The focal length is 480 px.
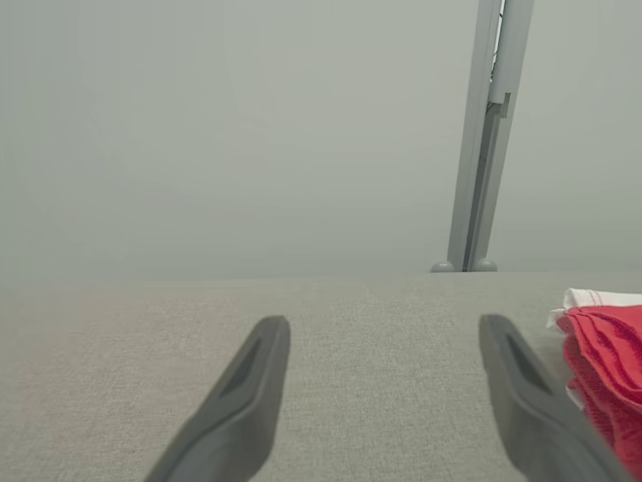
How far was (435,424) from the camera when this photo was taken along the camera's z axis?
248 mm

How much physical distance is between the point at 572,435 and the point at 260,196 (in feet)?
2.27

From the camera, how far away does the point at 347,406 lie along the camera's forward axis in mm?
265

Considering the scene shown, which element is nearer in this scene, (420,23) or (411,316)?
(411,316)

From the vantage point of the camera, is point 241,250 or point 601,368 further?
point 241,250

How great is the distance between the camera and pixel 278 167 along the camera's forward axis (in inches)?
28.47

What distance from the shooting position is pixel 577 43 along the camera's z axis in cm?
65.5

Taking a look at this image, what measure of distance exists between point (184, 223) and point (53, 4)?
308mm

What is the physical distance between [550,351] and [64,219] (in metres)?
0.70

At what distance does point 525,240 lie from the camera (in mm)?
767

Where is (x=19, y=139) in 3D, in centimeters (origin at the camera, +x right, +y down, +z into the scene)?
(-40.2, -13.4, 71.4)

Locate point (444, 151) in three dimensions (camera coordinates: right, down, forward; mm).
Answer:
(186, -135, 711)

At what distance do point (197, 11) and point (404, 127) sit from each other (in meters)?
0.30

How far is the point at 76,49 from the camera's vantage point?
2.204ft

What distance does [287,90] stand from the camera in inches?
27.00

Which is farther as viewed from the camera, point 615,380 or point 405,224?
point 405,224

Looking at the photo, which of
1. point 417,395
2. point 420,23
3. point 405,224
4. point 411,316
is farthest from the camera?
point 405,224

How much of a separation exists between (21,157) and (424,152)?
0.56 metres

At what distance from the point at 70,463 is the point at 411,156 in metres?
0.59

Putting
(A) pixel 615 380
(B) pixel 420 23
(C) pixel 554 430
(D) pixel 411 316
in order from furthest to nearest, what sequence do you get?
(B) pixel 420 23, (D) pixel 411 316, (A) pixel 615 380, (C) pixel 554 430

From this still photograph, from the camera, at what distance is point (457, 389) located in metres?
0.27

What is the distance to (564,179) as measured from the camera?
726 millimetres

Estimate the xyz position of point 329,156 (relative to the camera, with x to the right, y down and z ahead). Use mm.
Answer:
(16, -121, 717)
